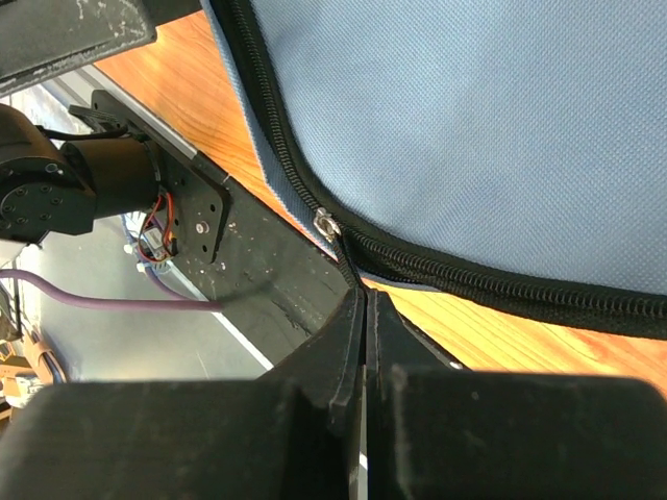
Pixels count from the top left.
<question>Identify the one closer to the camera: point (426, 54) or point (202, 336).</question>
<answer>Looks like point (426, 54).</answer>
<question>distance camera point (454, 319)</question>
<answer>It's about 25.2 cm away.</answer>
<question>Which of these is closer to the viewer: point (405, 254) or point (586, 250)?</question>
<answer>Point (586, 250) is nearer the lens.</answer>
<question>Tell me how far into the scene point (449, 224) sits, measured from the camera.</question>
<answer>The camera is 15.1 cm from point (449, 224).</answer>
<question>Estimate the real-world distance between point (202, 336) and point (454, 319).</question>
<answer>Roughly 26.3 cm.</answer>
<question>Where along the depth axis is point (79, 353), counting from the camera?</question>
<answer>About 66.5 cm from the camera.</answer>
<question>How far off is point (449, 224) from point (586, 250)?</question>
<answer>Best guess: 4.3 cm.</answer>
